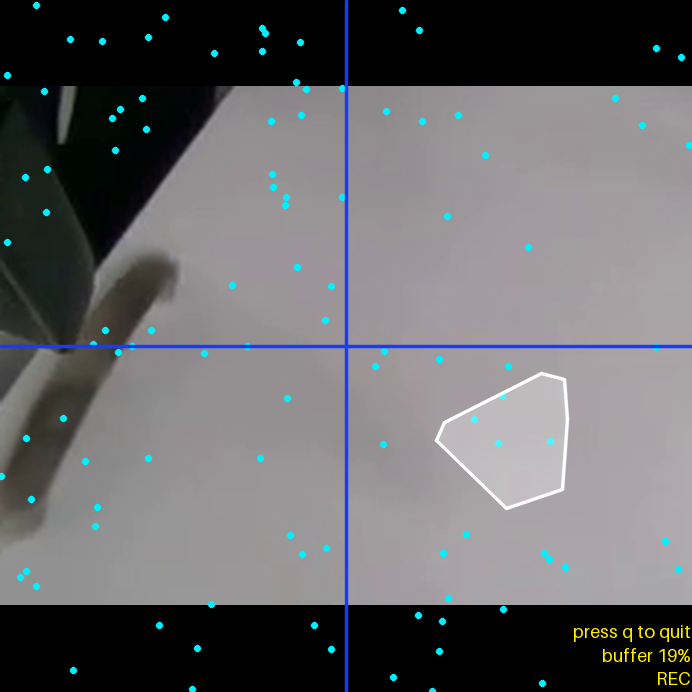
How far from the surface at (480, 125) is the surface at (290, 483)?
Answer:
Approximately 9.2 inches
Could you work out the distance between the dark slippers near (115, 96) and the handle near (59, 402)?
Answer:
Approximately 14.5 inches
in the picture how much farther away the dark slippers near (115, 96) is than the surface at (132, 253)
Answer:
Approximately 10.6 inches
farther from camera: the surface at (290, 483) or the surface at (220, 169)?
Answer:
The surface at (220, 169)
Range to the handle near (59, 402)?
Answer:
Approximately 9.9 inches
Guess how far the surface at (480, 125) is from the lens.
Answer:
Approximately 16.9 inches
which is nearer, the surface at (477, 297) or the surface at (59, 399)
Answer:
The surface at (59, 399)
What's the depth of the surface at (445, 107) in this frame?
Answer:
Approximately 17.1 inches
